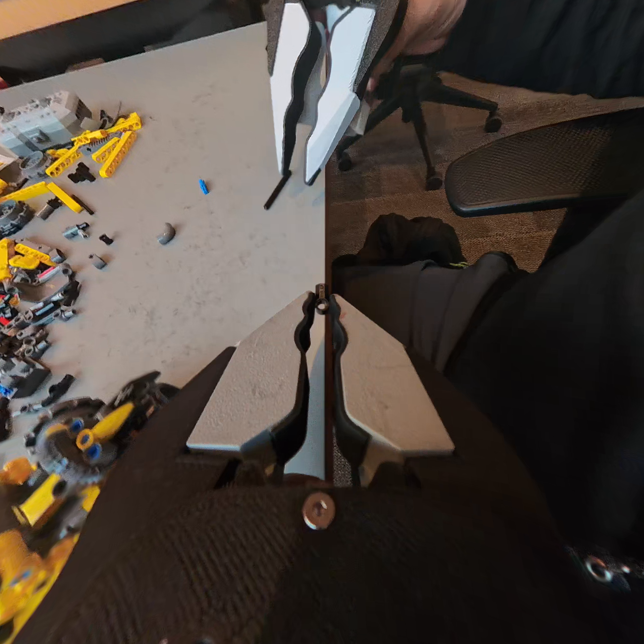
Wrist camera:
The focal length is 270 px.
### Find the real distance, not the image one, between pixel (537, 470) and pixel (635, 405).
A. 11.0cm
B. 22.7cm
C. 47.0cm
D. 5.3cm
D

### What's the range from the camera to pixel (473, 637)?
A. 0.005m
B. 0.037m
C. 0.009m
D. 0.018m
B

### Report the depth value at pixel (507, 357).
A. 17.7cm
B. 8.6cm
A

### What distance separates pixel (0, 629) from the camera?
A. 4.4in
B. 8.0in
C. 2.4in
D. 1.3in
A

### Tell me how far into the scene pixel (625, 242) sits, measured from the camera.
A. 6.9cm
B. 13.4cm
B

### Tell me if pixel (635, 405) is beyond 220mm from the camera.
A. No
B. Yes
A

